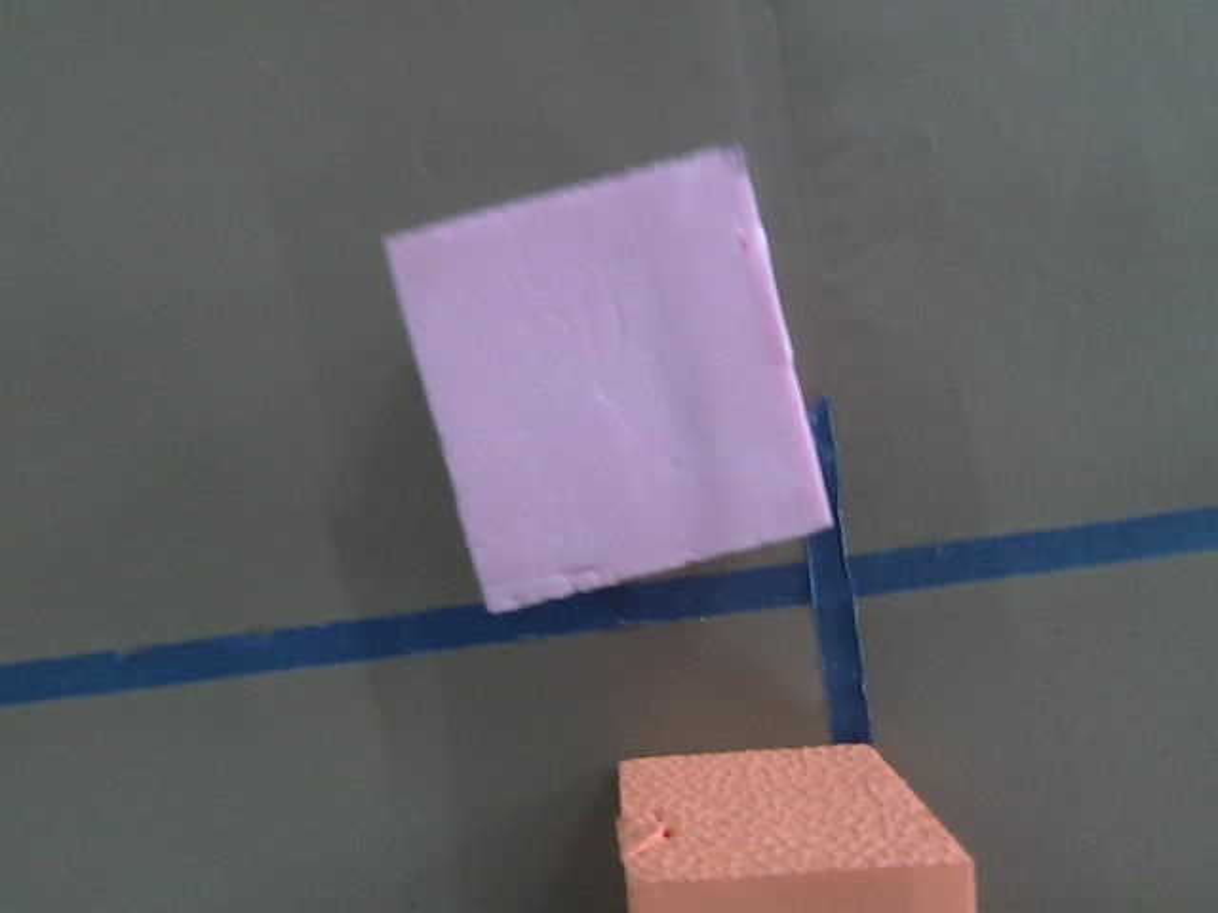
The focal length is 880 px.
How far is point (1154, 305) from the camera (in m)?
0.203
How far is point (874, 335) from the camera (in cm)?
20.3
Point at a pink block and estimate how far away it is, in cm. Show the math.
Position in the image: (609, 402)
Opposite edges: (561, 191), (662, 571)
Apparent size = √((662 − 561)² + (571 − 191)²) = 393 px
Actual size ≈ 6.5 cm
Depth = focal length × actual size ÷ apparent size = 880 × 6.5 ÷ 393 = 14.6 cm
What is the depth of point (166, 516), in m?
0.206
